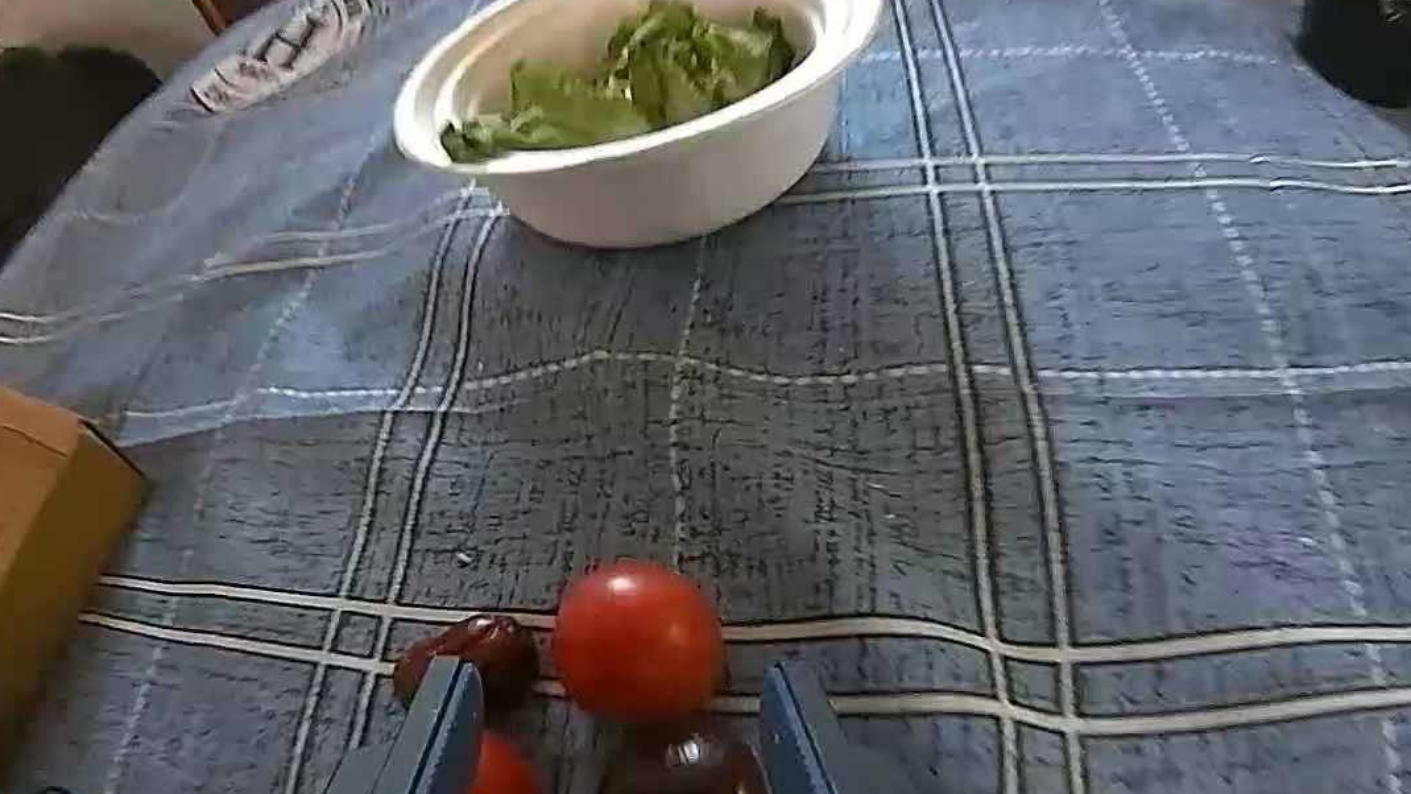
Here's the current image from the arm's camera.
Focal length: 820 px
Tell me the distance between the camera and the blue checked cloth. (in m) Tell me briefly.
The camera is 0.153 m from the blue checked cloth.

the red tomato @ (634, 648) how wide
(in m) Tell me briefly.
Probably around 0.030 m.

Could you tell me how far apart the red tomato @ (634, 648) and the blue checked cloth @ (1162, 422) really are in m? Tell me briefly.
~0.128 m

